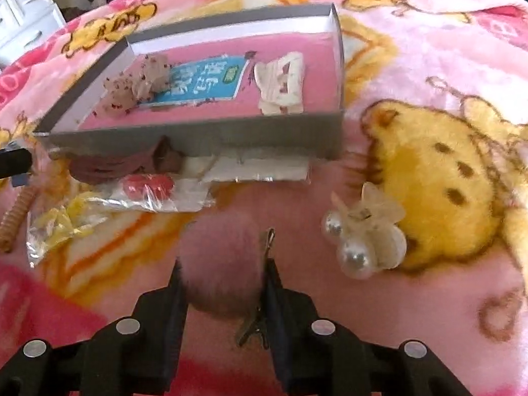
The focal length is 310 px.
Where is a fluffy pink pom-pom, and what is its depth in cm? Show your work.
Pixel: (220, 247)
Endpoints: (216, 212), (227, 318)
Apparent size = √((227 - 216)² + (318 - 212)²) = 107 px
Real size ≈ 3.8 cm
Distance = focal length × real size / apparent size = 310 × 3.8 / 107 = 11.0 cm
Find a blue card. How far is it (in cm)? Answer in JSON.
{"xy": [214, 78], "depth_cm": 30.8}
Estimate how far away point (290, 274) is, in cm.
15.5
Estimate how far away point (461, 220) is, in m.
0.14
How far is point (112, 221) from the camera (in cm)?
21.7
